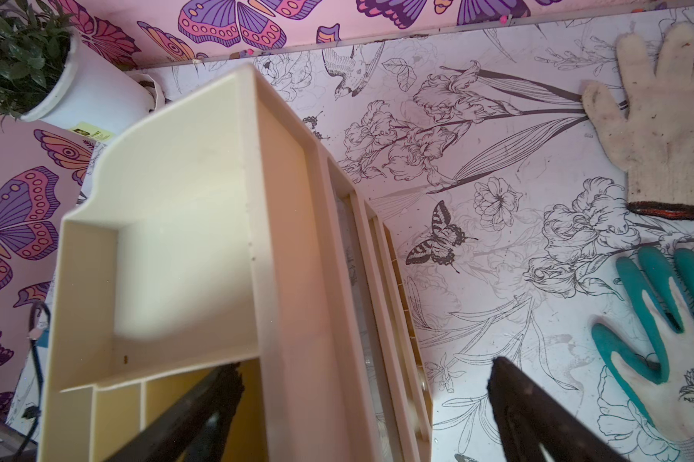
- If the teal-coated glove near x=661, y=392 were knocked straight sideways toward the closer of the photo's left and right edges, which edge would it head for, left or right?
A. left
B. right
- B
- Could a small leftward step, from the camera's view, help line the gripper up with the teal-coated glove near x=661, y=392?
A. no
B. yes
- A
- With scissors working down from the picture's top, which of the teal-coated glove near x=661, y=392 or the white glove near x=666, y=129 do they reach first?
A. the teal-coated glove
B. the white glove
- B
